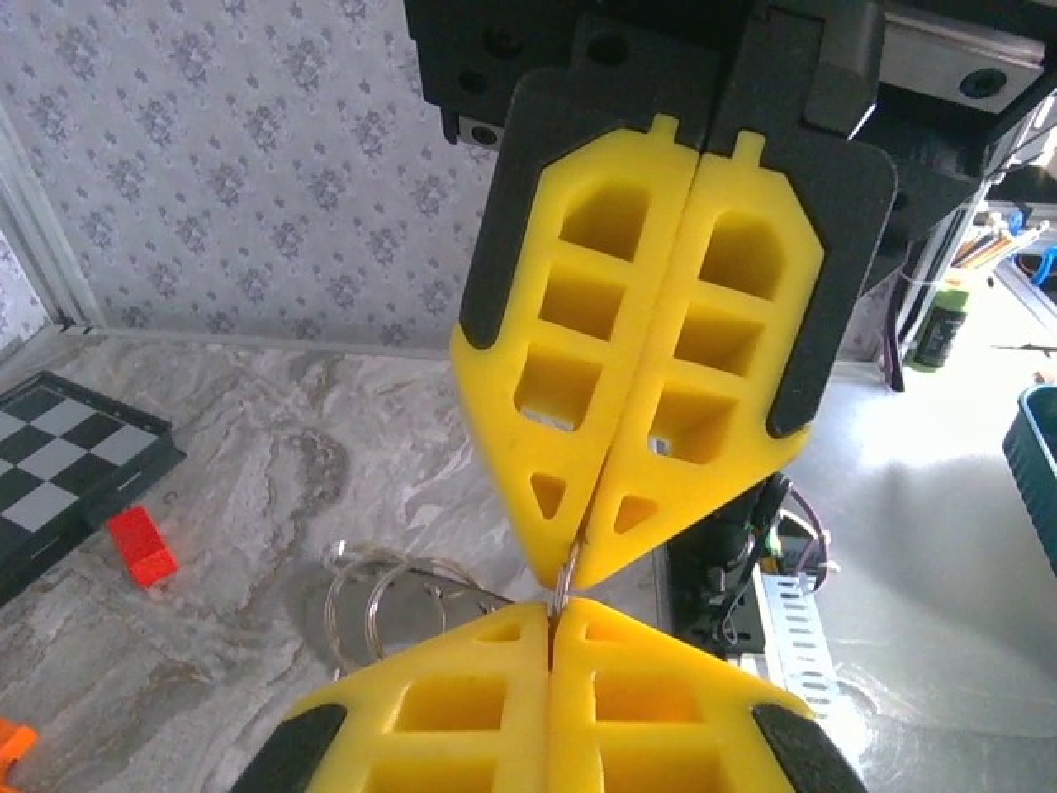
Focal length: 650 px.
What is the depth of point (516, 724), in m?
0.06
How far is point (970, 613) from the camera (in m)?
0.52
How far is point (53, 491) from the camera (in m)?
0.54
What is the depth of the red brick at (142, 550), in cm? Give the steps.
Real span ≈ 6.7 cm
Opposite edges: (121, 512), (160, 580)
Span in pixels = √((160 - 121)² + (580 - 512)²) = 78 px
Depth = focal length × real span / span in pixels = 650 × 6.7 / 78 = 55.8 cm
